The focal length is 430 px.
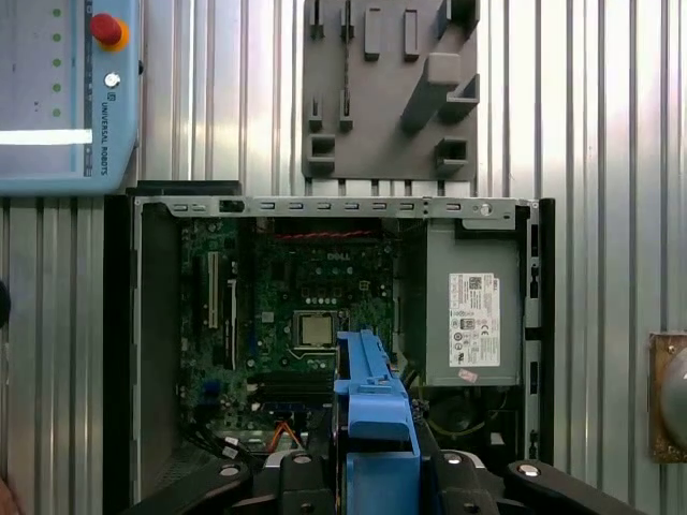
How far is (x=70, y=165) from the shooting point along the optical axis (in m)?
0.46

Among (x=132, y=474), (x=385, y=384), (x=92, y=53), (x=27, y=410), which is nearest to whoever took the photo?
(x=385, y=384)

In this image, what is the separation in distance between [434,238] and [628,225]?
321 mm

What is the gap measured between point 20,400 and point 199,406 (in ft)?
0.72

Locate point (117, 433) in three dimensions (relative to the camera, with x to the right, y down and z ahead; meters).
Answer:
(-0.176, 0.134, 0.331)

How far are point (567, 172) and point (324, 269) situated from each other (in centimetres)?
31.8

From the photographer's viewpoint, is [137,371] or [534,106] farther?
[534,106]

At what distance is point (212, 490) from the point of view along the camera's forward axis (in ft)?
0.31

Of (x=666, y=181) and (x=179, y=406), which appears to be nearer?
(x=179, y=406)

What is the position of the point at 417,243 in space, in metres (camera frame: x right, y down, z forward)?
(0.070, -0.019, 0.400)

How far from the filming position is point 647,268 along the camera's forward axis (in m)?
0.52

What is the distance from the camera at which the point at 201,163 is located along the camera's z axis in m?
0.50

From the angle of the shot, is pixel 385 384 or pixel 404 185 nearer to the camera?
pixel 385 384

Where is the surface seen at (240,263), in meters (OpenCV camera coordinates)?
(-0.104, 0.000, 0.438)

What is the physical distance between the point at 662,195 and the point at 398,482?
567 millimetres

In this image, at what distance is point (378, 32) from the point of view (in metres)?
0.49

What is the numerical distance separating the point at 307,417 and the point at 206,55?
440mm

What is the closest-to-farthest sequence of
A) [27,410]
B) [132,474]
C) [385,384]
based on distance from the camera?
[385,384] → [132,474] → [27,410]

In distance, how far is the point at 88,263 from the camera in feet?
1.64

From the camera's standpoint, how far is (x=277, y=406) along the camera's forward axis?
47.4cm

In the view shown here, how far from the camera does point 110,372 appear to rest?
331mm

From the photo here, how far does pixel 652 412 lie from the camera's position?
511 millimetres

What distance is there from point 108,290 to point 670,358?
1.996ft
